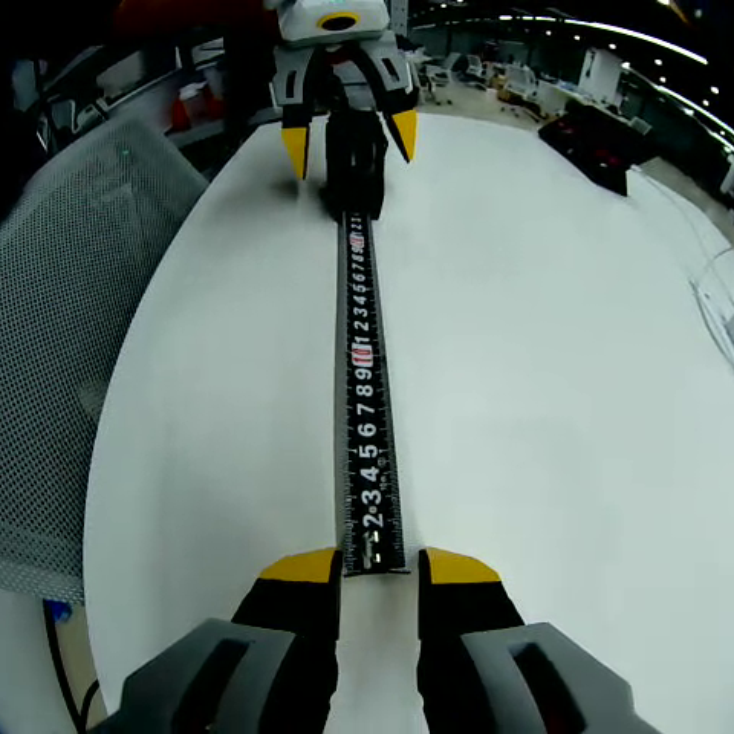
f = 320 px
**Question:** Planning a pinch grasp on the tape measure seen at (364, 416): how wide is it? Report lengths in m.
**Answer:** Around 0.026 m.

